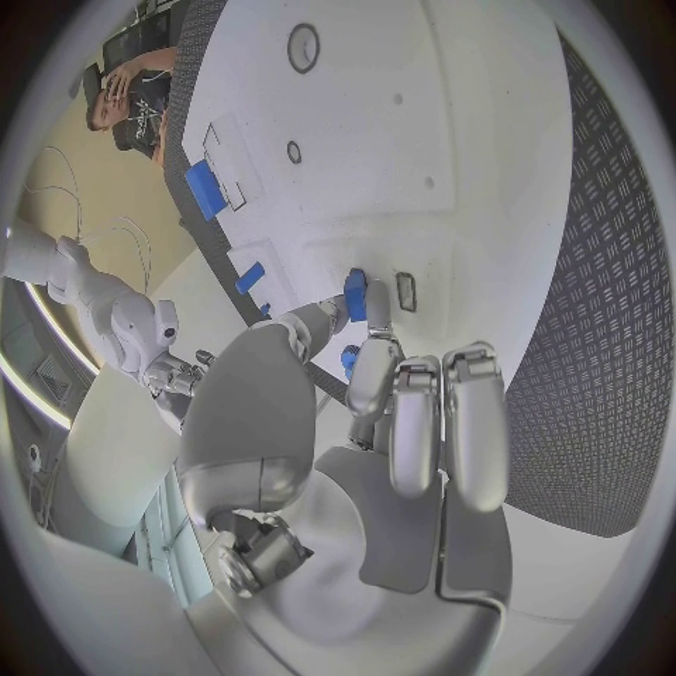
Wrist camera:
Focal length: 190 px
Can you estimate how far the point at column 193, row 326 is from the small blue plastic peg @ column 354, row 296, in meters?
Best guess: 1.535 meters.

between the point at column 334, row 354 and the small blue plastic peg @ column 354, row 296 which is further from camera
It would be the point at column 334, row 354.

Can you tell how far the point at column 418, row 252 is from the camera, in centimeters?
The point at column 418, row 252 sits about 9.2 centimeters away.

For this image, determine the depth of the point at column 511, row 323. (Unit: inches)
It's 3.1 inches away.

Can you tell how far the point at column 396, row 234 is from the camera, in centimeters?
9.5 centimeters from the camera.

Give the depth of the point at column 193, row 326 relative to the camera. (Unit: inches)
Looks like 46.5 inches.

